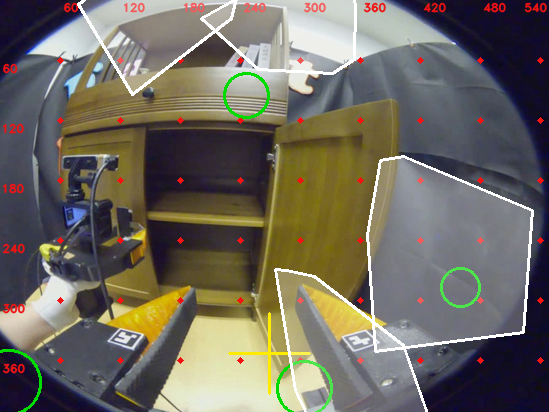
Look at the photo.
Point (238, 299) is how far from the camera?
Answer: about 49.8 cm
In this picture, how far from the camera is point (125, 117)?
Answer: about 28.0 cm
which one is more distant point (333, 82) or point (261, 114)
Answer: point (333, 82)
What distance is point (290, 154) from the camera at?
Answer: about 31.5 cm
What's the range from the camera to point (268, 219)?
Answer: about 40.4 cm
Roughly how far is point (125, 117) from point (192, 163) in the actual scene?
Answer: about 36.8 cm
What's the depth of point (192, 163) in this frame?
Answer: about 64.6 cm
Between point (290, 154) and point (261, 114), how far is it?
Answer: about 11.8 cm
